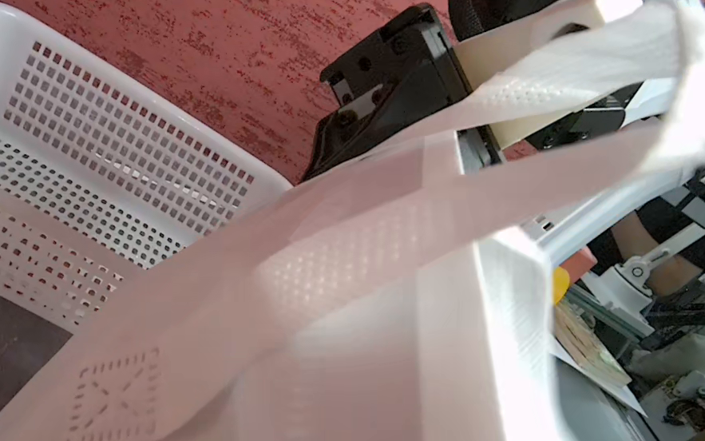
Q: what is distance of the point at (267, 199) to the camera
(Unit: centimetres) A rough figure will do. Leave out the unit.
A: 55
Q: Which is further off, the point at (54, 128) or the point at (253, 6)?
A: point at (253, 6)
Q: farther from camera: the point at (45, 10) or the point at (38, 265)?
A: point at (45, 10)
Q: Please report the distance between the lens and the point at (160, 40). (Unit: centimetres) A rough figure will do. Leave out the unit.
A: 73
Q: Guess how far the point at (114, 110) is from the lens. (Unit: centimetres) A rough figure will do. Leave out the unit.
A: 48
